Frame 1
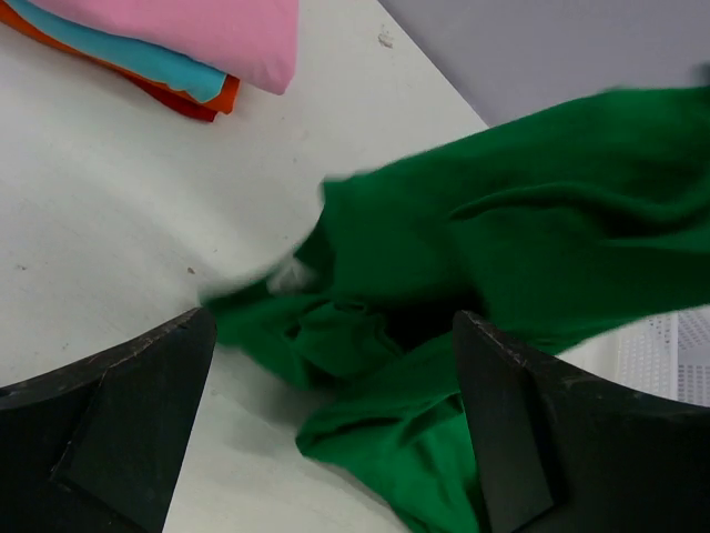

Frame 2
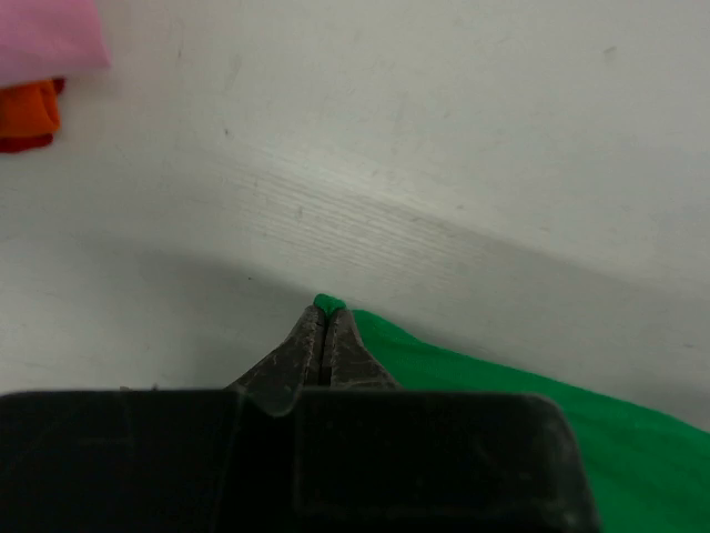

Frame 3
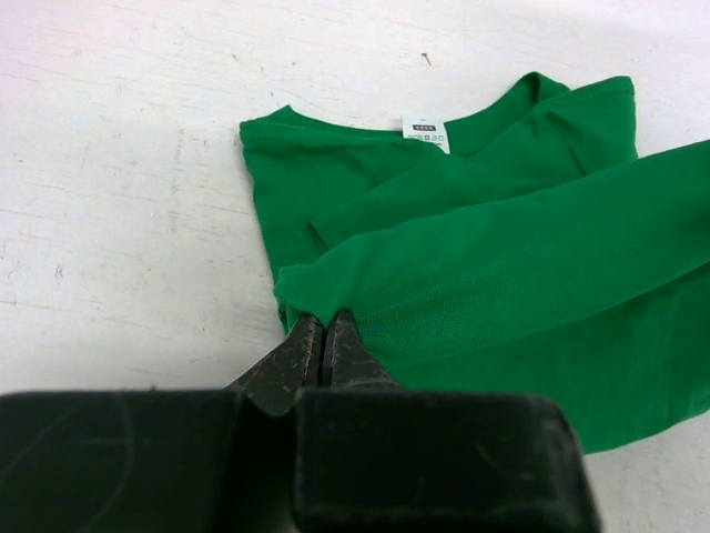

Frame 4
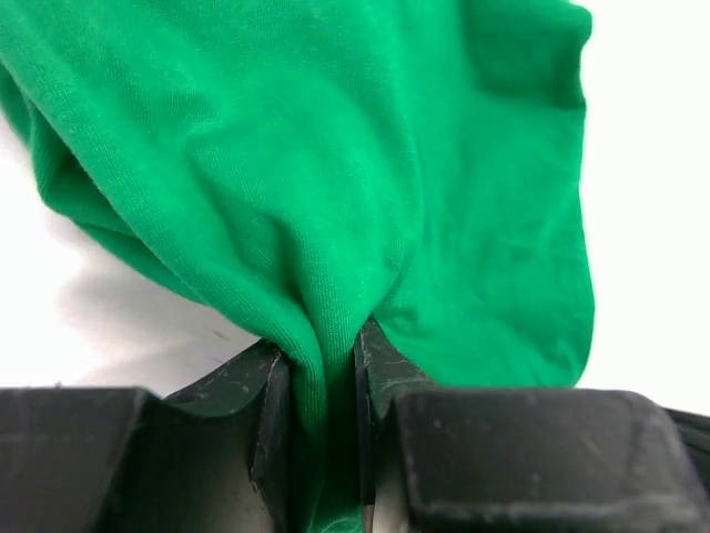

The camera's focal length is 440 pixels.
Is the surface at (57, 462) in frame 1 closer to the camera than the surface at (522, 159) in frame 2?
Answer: yep
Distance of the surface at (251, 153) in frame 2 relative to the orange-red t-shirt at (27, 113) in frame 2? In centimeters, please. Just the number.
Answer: 11
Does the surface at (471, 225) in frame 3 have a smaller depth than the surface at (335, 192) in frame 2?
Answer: yep
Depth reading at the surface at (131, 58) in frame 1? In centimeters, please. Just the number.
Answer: 34
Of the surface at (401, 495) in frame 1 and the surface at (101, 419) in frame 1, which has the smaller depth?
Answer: surface at (101, 419) in frame 1
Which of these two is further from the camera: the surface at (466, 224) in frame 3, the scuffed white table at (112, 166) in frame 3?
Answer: scuffed white table at (112, 166) in frame 3
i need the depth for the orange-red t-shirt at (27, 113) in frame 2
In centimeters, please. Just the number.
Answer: 21
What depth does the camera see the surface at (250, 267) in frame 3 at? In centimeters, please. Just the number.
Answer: 25
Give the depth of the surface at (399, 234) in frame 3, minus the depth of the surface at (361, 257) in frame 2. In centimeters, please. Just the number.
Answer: -14
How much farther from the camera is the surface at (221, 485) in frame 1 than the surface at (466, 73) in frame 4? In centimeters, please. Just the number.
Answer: 16
